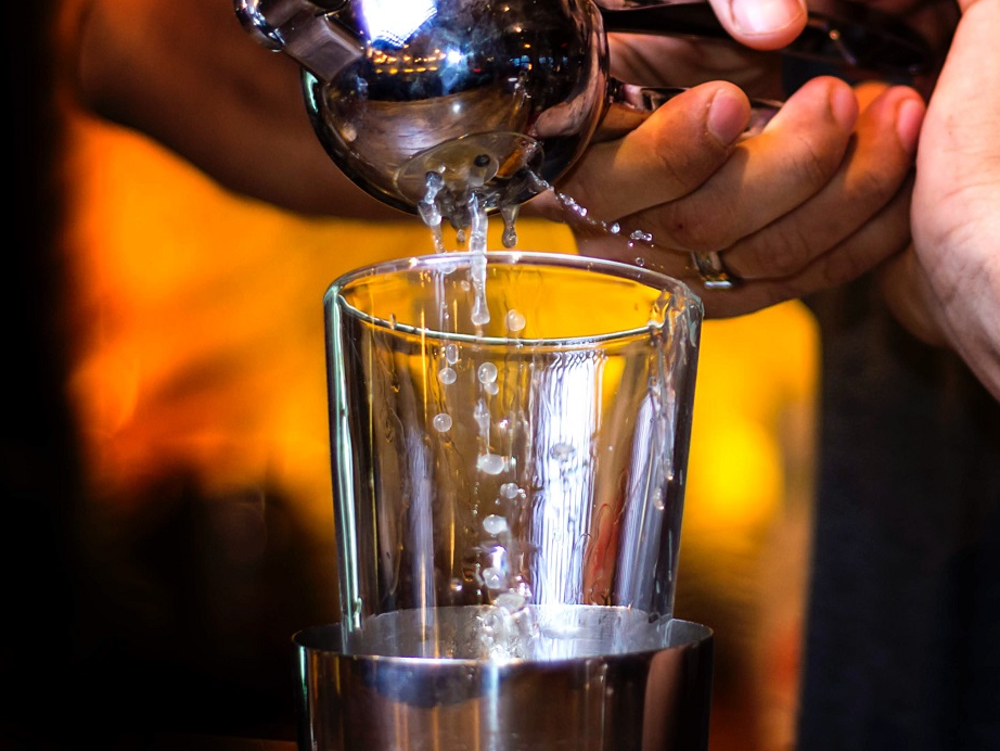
From the image, the width of the clear drinking glass is estimated at 91 mm.
The overall length of the glass rim works out to 82 mm.
